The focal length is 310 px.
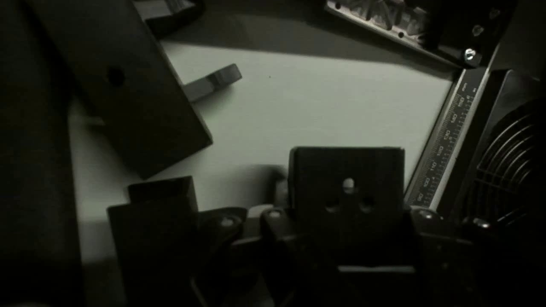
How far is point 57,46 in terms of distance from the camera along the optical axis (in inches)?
4.24

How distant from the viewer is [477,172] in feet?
0.604

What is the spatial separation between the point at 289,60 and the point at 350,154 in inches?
2.53

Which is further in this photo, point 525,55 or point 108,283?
point 525,55

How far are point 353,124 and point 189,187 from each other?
0.093 metres

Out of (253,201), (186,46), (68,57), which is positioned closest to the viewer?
(68,57)

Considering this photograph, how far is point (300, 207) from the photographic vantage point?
0.404 ft

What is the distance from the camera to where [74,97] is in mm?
140

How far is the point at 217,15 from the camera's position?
0.487 ft

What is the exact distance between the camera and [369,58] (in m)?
0.167

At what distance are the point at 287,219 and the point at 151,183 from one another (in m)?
0.072

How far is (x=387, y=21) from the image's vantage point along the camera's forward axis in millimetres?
156

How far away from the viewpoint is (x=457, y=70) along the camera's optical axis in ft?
0.587

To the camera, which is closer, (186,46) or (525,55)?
(186,46)

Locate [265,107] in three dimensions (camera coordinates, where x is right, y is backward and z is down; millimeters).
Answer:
(-5, -161, -25)

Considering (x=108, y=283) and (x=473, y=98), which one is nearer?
(x=108, y=283)

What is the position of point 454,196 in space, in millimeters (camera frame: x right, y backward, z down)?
(106, -184, 24)

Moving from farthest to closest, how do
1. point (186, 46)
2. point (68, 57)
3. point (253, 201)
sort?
point (253, 201)
point (186, 46)
point (68, 57)

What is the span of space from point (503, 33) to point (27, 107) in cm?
23.3

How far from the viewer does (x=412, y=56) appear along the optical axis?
6.77 inches

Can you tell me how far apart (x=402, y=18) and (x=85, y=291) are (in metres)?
0.210

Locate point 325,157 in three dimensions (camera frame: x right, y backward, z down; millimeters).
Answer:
(20, -122, 1)
